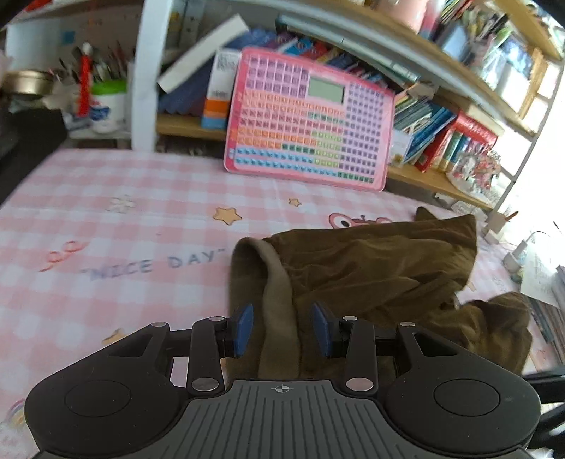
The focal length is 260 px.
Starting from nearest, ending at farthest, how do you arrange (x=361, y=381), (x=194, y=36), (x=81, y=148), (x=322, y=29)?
(x=361, y=381) < (x=322, y=29) < (x=81, y=148) < (x=194, y=36)

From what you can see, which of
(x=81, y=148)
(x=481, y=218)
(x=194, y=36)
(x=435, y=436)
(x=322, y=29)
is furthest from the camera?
(x=481, y=218)

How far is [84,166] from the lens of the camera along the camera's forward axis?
1.052 feet

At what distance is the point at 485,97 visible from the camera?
1.465 feet

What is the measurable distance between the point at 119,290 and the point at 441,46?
0.61 meters

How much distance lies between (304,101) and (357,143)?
0.12 m

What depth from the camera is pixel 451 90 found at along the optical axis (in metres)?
0.51

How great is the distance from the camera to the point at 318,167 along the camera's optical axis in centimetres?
43.9

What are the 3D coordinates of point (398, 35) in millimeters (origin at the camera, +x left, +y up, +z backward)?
(-209, 379, -335)

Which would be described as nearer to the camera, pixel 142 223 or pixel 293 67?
pixel 142 223

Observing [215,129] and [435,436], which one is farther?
[215,129]

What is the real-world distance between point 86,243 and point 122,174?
0.476 ft

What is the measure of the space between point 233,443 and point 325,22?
59.4cm

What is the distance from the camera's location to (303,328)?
20.6cm

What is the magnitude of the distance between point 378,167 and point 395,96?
0.568 feet

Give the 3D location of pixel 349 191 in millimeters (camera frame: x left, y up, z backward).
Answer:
(-121, 95, -465)

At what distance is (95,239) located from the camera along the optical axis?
0.23m

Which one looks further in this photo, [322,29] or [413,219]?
[413,219]

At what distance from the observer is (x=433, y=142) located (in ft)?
1.79

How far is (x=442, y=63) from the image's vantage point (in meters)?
0.38

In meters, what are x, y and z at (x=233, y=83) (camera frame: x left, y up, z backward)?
(0.079, 0.256, -0.363)

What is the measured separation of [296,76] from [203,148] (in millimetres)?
207

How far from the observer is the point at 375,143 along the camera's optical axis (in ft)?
1.50
